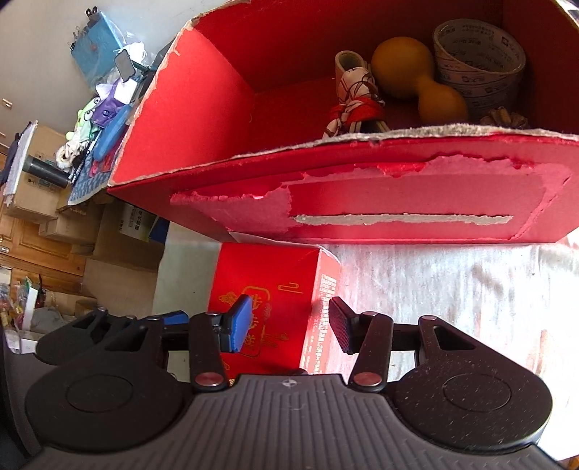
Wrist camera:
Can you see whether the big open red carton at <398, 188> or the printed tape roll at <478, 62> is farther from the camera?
The printed tape roll
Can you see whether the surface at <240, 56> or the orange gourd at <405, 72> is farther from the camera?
The surface at <240, 56>
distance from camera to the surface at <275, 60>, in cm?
23.8cm
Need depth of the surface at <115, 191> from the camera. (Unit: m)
0.138m
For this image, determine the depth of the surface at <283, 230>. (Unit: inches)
6.8in
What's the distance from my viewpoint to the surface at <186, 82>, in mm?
193mm
